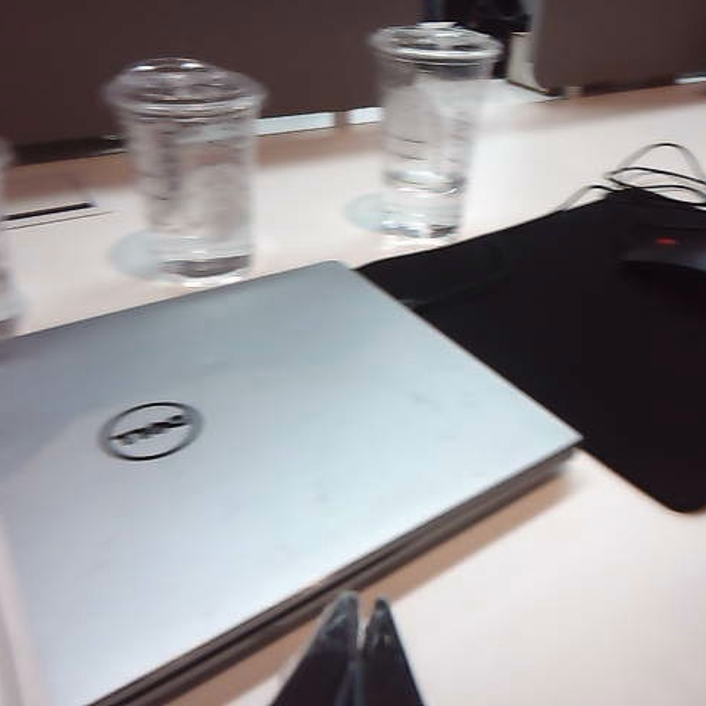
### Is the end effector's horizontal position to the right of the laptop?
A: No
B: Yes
B

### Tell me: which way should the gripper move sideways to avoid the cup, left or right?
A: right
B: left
A

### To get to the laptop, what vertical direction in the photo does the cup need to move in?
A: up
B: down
B

